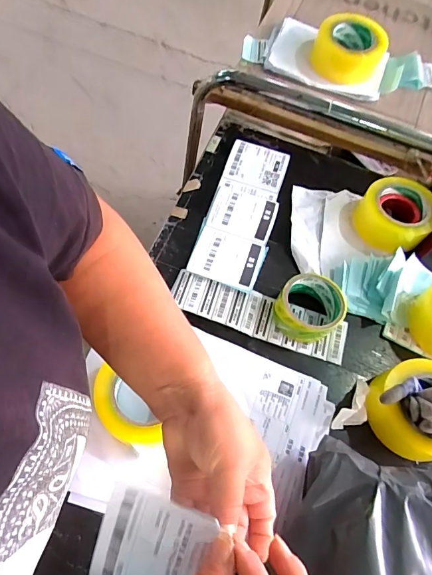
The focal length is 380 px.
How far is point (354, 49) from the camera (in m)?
0.688
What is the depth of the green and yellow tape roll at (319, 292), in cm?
54.2
